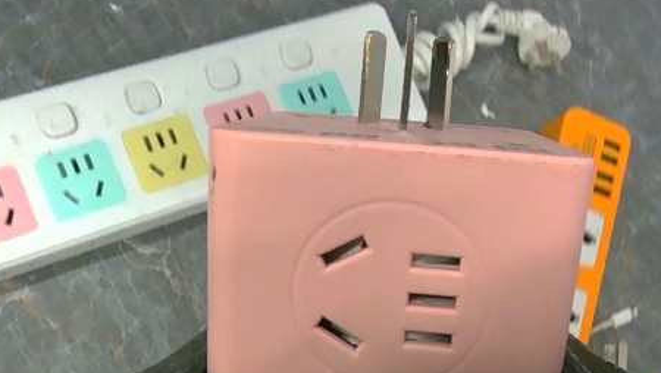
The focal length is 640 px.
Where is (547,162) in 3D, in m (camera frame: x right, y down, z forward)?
(0.032, -0.004, 0.091)

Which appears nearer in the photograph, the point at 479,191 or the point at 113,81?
the point at 479,191

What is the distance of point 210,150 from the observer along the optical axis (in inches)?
3.89

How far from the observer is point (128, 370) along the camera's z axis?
1.094 ft

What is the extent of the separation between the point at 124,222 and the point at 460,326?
25.5 centimetres

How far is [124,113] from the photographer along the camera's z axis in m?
0.333

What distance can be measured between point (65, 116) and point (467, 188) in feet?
0.913

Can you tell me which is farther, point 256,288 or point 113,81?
point 113,81

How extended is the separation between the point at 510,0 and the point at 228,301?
386mm

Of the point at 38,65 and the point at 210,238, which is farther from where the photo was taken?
the point at 38,65

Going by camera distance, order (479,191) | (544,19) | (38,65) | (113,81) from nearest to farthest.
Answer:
(479,191), (113,81), (38,65), (544,19)

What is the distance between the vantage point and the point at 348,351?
0.328 ft

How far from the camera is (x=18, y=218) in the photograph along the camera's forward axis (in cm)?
31.2

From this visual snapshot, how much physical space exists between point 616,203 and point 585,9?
149 mm

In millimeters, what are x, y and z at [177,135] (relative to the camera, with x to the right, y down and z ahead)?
(-77, -25, 336)

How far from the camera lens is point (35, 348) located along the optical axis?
1.075ft

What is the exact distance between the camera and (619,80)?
437 millimetres

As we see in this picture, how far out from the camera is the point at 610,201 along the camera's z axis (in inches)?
14.86

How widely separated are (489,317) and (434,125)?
0.137 ft

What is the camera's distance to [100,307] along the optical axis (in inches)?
13.31

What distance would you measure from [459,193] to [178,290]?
27.9cm

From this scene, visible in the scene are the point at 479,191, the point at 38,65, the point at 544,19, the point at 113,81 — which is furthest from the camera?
the point at 544,19

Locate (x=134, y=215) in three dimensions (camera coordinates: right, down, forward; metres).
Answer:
(-0.096, 0.015, 0.323)
